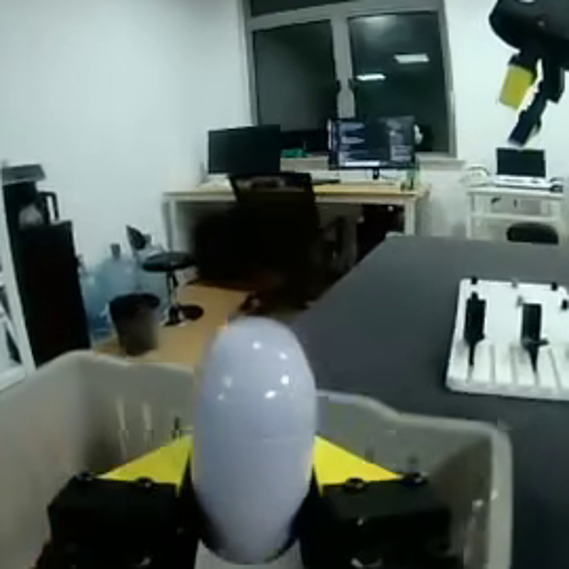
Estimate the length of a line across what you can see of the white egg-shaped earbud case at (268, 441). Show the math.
Actual size ≈ 2.4 cm
Edges: (194, 441), (315, 441)
Size in pixels = 315 - 194 = 121 px
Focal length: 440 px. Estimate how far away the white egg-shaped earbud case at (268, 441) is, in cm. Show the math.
Distance = focal length * actual size / size in pixels = 440 * 2.4 / 121 = 8.7 cm
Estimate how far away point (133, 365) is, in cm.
23.5
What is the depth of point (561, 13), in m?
0.316
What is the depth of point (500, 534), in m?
0.103
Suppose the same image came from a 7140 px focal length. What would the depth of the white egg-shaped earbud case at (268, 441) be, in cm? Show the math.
Distance = focal length * actual size / size in pixels = 7140 * 2.4 / 121 = 141.6 cm
